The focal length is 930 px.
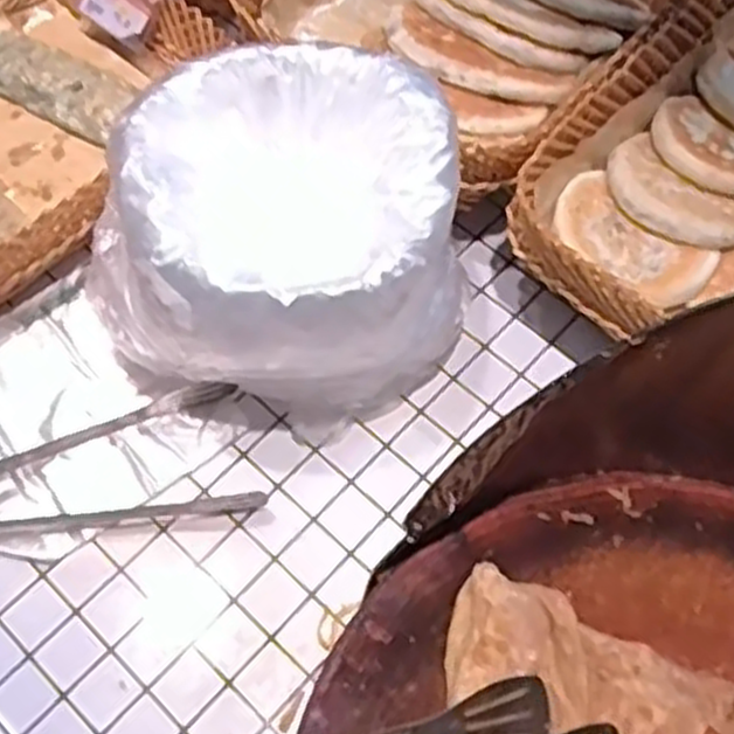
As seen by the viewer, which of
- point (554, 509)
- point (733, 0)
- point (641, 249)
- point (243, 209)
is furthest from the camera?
point (733, 0)

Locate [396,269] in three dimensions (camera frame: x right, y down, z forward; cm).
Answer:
(1.8, -5.8, 55.1)

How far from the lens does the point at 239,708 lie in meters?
0.608

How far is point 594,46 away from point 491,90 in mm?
93

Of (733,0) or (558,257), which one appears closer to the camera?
(558,257)

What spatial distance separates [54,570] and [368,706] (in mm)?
238

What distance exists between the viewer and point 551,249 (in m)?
0.640

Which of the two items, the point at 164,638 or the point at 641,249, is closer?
the point at 164,638

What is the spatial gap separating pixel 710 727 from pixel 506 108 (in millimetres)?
454

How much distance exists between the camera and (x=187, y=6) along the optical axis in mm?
743

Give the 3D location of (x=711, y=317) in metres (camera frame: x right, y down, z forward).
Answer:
(0.164, -0.024, 0.450)

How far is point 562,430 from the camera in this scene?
24.70 inches

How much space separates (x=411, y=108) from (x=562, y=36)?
231 millimetres

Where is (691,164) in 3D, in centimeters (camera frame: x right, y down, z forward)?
(24.3, -15.2, 70.5)

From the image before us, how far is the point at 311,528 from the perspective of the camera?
0.666m

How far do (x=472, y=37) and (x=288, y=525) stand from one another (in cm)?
41.4

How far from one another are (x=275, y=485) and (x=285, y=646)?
0.114 m

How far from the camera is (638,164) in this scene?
707mm

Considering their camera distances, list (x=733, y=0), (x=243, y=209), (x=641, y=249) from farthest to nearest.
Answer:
(x=733, y=0) → (x=641, y=249) → (x=243, y=209)

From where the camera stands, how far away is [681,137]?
2.345 ft

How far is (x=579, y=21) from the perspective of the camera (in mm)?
757

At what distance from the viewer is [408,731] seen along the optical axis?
20.32 inches
